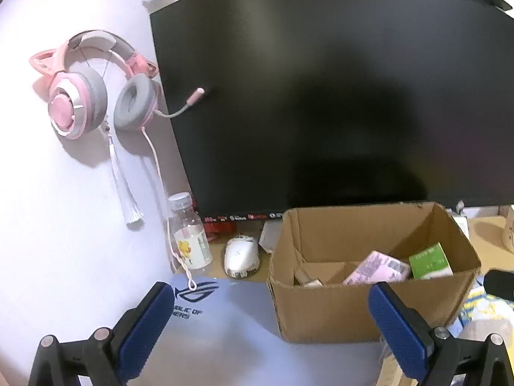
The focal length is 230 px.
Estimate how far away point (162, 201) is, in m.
0.445
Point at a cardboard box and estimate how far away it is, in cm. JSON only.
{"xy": [325, 243], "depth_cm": 34.6}
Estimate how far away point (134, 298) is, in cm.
34.4
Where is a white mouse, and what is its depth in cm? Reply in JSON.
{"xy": [240, 262], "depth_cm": 38.0}
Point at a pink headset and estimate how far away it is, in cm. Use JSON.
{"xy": [139, 106], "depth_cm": 27.4}
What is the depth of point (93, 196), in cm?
27.8
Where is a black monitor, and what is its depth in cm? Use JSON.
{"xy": [348, 88], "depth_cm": 23.8}
